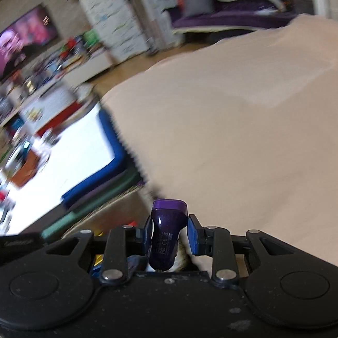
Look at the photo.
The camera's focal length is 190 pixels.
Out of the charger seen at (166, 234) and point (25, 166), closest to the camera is the charger seen at (166, 234).
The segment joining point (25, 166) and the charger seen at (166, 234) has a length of 72.8 centimetres.
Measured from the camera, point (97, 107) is 80.7 centimetres away.
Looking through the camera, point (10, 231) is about 46.8 centimetres away.
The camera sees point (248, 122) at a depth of 29.4 centimetres.
